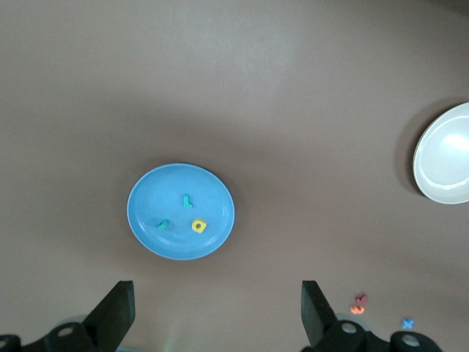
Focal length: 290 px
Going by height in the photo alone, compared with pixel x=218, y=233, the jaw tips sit lower.
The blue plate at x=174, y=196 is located 15.4 inches from the end effector's fingertips.
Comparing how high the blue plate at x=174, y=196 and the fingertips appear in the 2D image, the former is higher.
